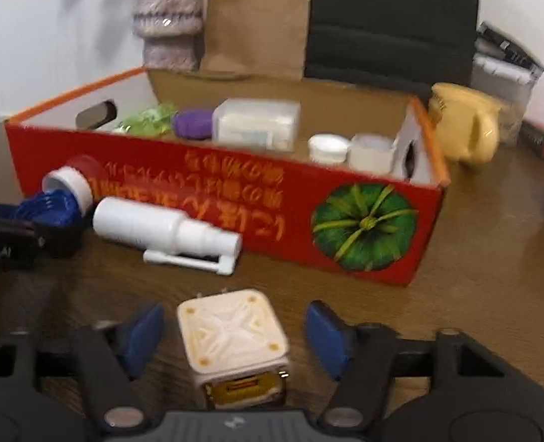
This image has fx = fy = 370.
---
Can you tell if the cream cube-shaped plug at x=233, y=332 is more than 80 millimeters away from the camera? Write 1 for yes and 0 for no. 1
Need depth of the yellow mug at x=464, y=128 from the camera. Approximately 387 millimeters.
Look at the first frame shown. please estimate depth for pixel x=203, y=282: Approximately 213 millimeters.
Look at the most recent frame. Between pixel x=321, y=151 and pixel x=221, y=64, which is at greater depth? Pixel x=221, y=64.
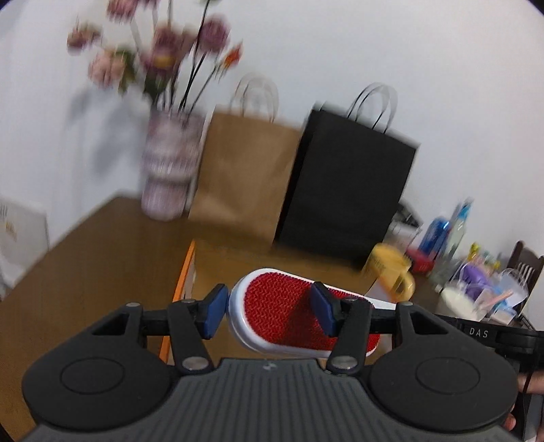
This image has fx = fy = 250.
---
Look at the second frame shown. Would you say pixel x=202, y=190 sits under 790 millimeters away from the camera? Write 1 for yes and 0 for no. 1
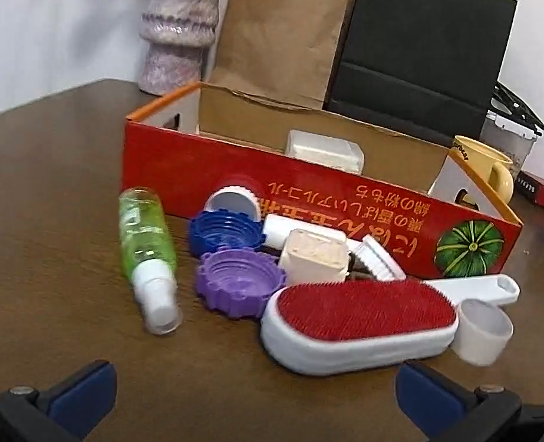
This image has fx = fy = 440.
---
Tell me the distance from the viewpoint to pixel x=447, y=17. Approximately 599 millimeters.
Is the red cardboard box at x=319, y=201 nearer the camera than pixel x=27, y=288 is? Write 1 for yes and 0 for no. 0
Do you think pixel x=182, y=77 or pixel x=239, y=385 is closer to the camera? Pixel x=239, y=385.
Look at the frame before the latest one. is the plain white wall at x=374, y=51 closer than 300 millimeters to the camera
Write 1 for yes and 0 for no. 0
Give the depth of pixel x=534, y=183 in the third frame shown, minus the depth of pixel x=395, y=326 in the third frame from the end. 504 millimeters.
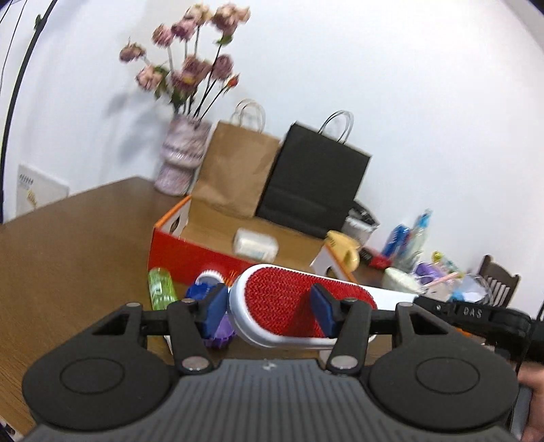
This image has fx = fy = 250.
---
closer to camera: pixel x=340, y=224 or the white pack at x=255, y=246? The white pack at x=255, y=246.
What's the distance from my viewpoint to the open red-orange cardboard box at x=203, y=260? Approximately 333 millimeters.
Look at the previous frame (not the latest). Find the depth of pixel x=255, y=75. Approximately 723 millimeters.
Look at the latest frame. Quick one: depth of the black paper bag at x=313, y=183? Approximately 713 millimeters.
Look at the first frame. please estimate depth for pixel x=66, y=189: Approximately 229 millimeters.
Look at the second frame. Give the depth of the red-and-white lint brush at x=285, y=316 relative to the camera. Approximately 132 millimeters.
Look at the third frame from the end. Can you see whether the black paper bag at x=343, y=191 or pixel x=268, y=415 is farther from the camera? The black paper bag at x=343, y=191.
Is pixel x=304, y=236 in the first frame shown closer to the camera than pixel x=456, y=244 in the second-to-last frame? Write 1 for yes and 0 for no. 1
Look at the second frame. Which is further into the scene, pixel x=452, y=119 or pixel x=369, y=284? Pixel x=452, y=119.
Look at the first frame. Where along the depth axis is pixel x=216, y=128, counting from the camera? Approximately 371 millimeters.
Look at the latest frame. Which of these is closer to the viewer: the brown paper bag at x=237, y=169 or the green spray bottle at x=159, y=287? The green spray bottle.
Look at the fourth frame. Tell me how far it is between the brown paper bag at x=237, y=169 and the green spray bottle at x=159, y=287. Approximately 524 millimeters.
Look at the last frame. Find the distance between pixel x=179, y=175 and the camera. Approximately 707 millimeters.
